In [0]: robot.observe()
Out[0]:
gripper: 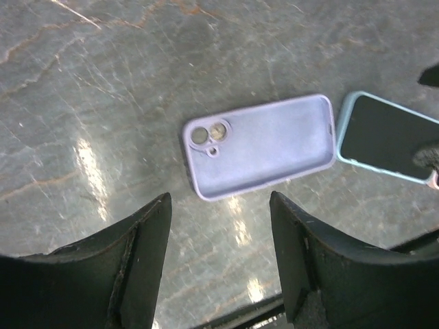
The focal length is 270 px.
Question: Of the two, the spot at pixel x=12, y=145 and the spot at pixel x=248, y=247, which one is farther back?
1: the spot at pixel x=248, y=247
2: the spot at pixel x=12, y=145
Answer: 1

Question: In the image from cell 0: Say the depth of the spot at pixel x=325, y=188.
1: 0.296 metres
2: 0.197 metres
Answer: 1

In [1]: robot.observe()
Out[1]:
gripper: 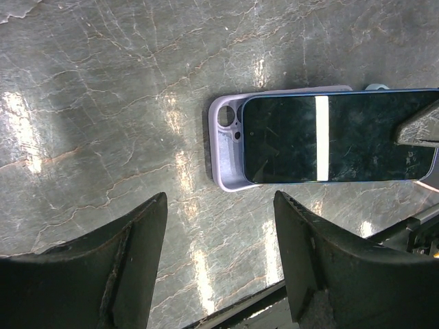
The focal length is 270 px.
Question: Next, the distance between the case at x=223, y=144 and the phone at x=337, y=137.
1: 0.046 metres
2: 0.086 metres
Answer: 2

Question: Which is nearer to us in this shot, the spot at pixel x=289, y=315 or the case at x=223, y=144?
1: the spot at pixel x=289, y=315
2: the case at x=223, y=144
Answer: 2

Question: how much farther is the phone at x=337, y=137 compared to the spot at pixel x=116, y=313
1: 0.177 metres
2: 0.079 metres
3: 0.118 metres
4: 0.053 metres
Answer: 3

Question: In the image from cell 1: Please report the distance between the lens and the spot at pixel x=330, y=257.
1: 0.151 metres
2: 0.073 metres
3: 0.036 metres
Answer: 2

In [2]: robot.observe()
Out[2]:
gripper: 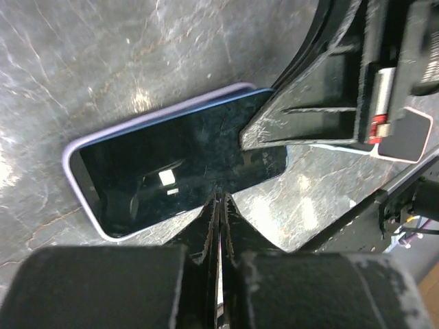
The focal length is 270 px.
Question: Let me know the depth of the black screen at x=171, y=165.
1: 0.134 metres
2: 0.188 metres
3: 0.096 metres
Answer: 2

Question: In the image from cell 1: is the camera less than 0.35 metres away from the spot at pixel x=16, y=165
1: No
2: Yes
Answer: 2

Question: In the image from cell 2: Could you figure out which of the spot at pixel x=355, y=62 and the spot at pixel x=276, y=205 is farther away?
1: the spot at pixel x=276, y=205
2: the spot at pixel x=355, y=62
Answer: 1

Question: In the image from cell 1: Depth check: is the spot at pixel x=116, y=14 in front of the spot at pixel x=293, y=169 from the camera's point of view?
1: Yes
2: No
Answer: 1

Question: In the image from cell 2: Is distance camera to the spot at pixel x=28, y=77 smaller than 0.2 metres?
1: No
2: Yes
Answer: 2

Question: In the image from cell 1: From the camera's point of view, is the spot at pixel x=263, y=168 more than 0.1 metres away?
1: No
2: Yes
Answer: 2

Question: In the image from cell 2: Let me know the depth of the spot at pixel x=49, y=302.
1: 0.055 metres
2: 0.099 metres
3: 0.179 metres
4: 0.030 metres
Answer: 4

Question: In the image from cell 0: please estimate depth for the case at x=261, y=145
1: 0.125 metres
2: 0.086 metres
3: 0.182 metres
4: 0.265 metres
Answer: 4

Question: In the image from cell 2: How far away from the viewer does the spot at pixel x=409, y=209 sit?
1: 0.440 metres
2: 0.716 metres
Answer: 1

